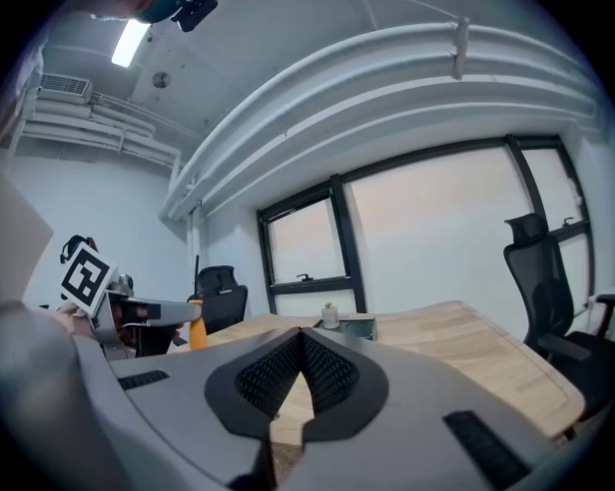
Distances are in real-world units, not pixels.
The segment joining pixel <365, 258> and pixel <183, 189> has a length of 1.71 m.
The segment joining pixel <390, 154> and pixel <189, 238> has a length of 2.16 m.
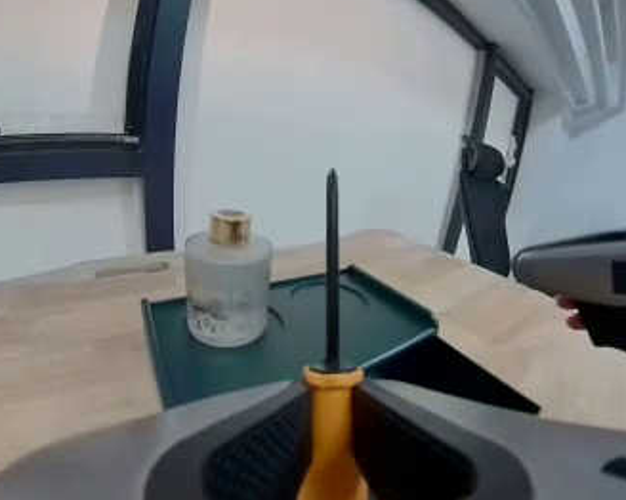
The segment joining pixel <218, 71> and pixel <249, 252> has a length of 0.73 m.
The segment joining pixel <155, 214> and pixel <504, 182> has a length of 2.53 m.
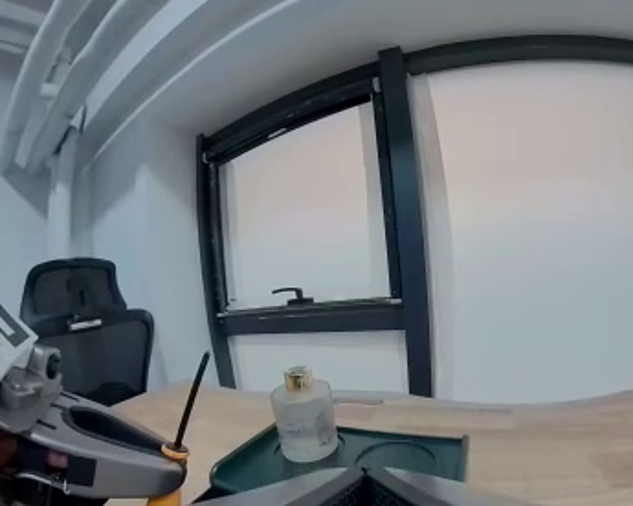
The segment joining pixel <232, 413> and pixel <470, 340> has a length of 0.69 m.
The segment joining pixel <211, 307> and pixel <338, 378> has a length of 0.62 m.
